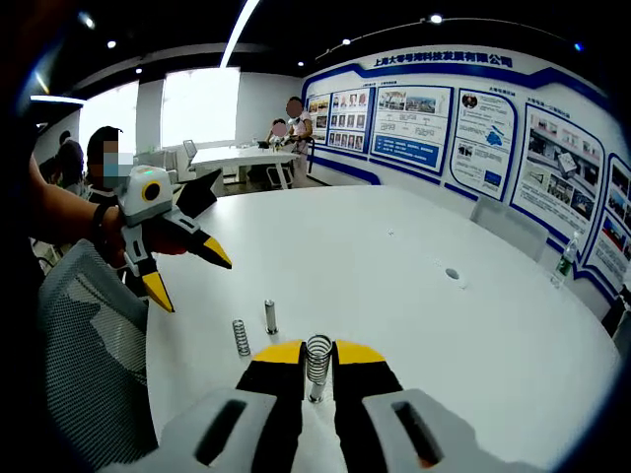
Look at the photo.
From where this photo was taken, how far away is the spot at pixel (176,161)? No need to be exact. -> 3.4 metres
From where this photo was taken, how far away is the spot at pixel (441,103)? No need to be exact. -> 1.6 metres
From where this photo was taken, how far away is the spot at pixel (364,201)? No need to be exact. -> 0.8 metres
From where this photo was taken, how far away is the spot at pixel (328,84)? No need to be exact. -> 3.1 metres
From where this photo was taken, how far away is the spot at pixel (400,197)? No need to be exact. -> 1.0 metres
